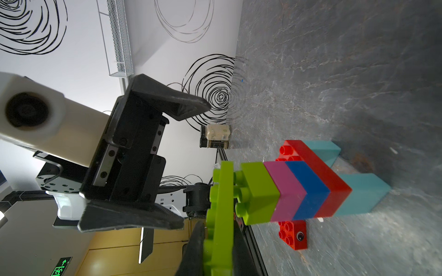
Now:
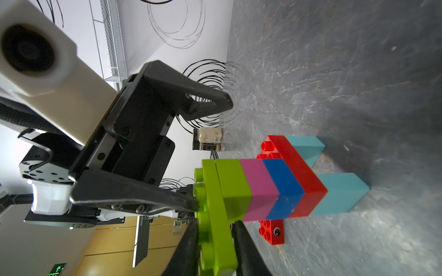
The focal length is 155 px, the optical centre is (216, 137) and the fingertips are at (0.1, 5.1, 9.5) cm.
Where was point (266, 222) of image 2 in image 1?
[287, 225]
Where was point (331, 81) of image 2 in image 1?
[373, 76]
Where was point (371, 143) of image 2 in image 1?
[429, 146]
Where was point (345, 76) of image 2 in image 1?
[393, 71]
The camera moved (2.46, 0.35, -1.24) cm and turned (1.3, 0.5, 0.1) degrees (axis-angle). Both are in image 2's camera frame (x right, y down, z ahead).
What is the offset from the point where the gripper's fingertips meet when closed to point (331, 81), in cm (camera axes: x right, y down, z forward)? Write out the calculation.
Same point in image 1: (373, 76)
Lens distortion: small
Without the rotation = (373, 76) rotated by (-1.3, -0.5, -0.1) degrees = (369, 80)
Parallax in x = 369 − 331 = 38 px
Pixels from centre = 369 − 216 = 153 px
Depth = (focal length × move right − pixels from centre × move ahead) ÷ parallax = (155 × 2.46 − 153 × (-1.24)) ÷ 38 = (381.3 − (-189.72)) ÷ 38 = 571.02 ÷ 38 = 15.0 cm
Right of the camera ≈ 11.2 cm
Down from the camera ≈ -5.1 cm
Offset = (right, down, depth) − fingertips = (11.2, -5.1, 15.0) − (0.1, 5.1, 9.5) = (11.1, -10.2, 5.5) cm
Between the fingers? no
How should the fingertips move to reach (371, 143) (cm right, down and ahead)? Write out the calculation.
Same point in image 1: (429, 146)
Lens distortion: small
Without the rotation = (429, 146) rotated by (-1.3, -0.5, -0.1) degrees = (425, 149)
Parallax in x = 425 − 371 = 54 px
Pixels from centre = 425 − 216 = 209 px
Depth = (focal length × move right − pixels from centre × move ahead) ÷ parallax = (155 × 2.46 − 209 × (-1.24)) ÷ 54 = (381.3 − (-259.16)) ÷ 54 = 640.46 ÷ 54 = 11.9 cm
Right of the camera = (x − centre x) × depth ÷ focal length = (371 − 216) × 11.9 ÷ 155 = 11.9 cm
Down from the camera = (y − centre y) × depth ÷ focal length = (143 − 137) × 11.9 ÷ 155 = 0.5 cm
Offset = (right, down, depth) − fingertips = (11.9, 0.5, 11.9) − (0.1, 5.1, 9.5) = (11.8, -4.6, 2.4) cm
Between the fingers? no
